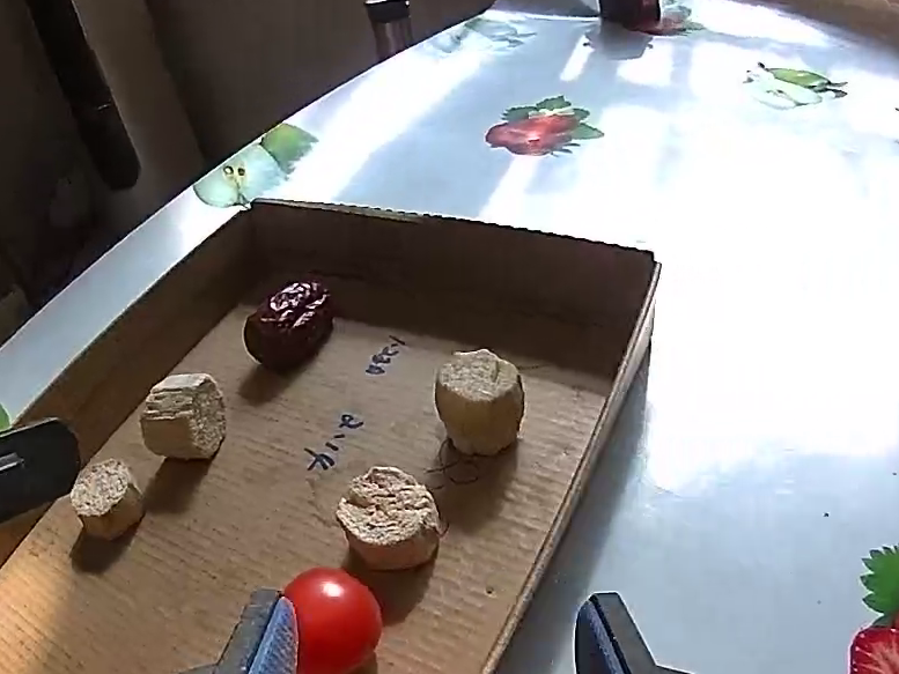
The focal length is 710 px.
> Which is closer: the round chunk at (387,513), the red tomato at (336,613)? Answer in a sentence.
Of the red tomato at (336,613) and the round chunk at (387,513), the one nearer the lens is the red tomato.
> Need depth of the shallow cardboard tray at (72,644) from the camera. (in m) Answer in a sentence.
The distance between the lens and the shallow cardboard tray at (72,644) is 0.212 metres.
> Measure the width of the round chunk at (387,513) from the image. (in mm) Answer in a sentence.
To grasp the round chunk at (387,513), the gripper must open about 27 millimetres.
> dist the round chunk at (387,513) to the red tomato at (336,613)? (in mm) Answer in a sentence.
A straight line from the round chunk at (387,513) to the red tomato at (336,613) would be 37 millimetres long.
